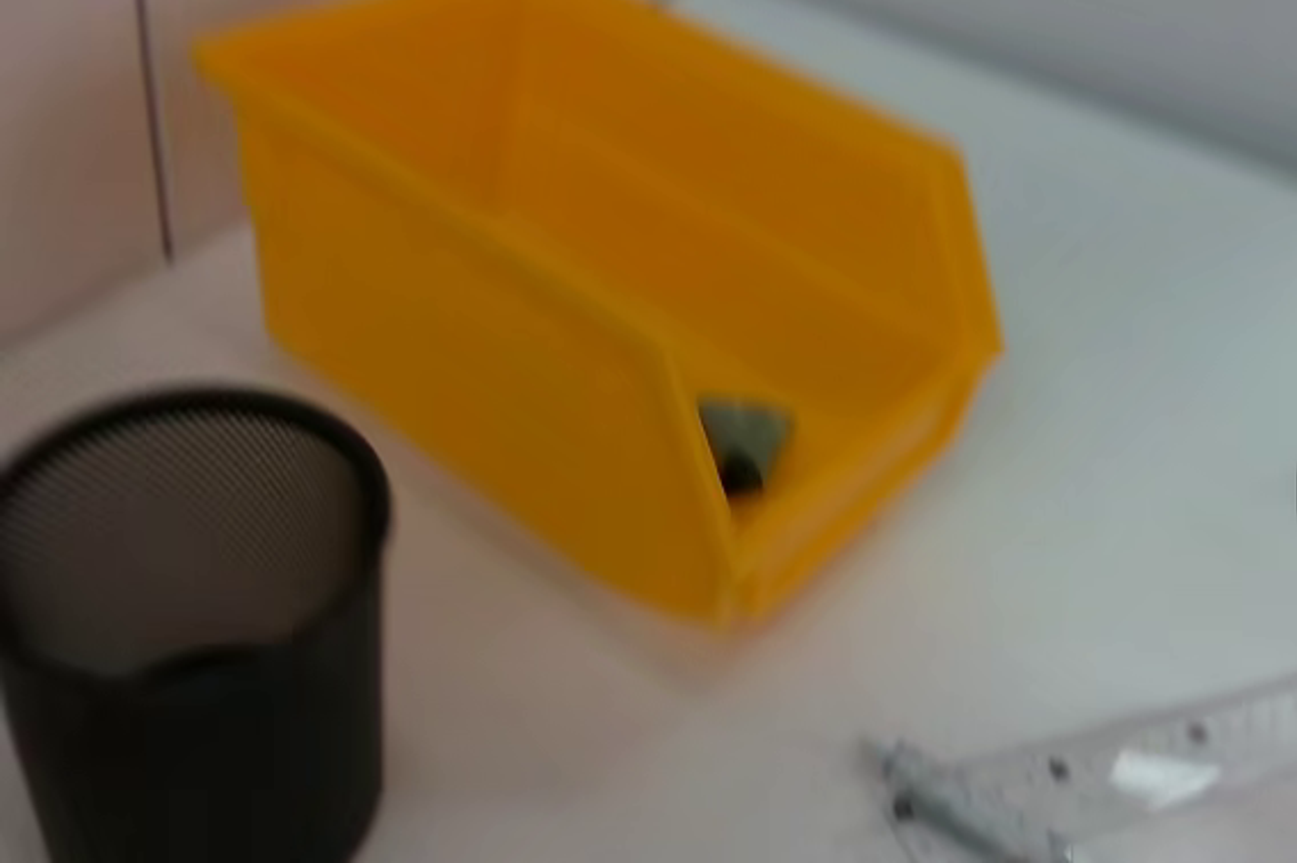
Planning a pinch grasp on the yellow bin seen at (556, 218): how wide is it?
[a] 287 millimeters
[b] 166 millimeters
b
